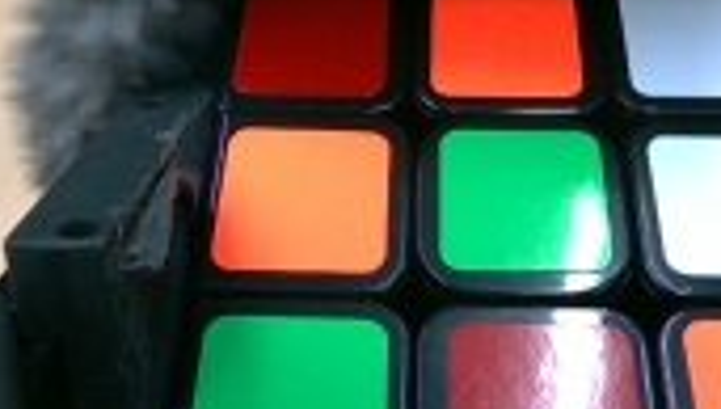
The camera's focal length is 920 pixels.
distance from camera to the spot at 120,339: 75 mm
viewer distance to the cube near 537,271: 84 mm
the spot at 255,322 depth: 83 mm
